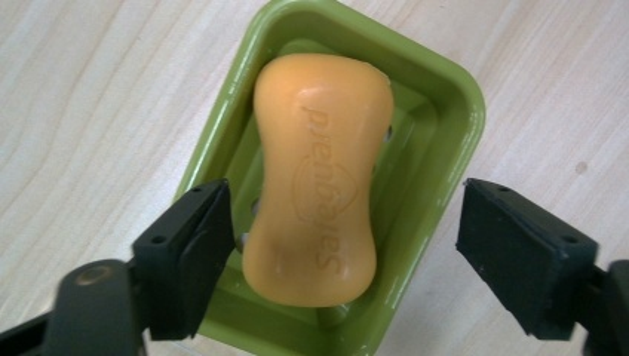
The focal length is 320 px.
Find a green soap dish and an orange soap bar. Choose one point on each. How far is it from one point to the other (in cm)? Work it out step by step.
Green soap dish: at (436, 149), depth ≈ 12.8 cm
Orange soap bar: at (319, 178), depth ≈ 10.6 cm
Gap across the image ≈ 4.8 cm
Depth gap = 12.8 − 10.6 = 2.2 cm
Distance = √(gap across the image² + depth gap²) = √(4.8² + 2.2²) = 5.3 cm
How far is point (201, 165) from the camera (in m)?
0.111
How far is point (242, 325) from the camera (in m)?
0.125
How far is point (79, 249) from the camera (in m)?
0.144
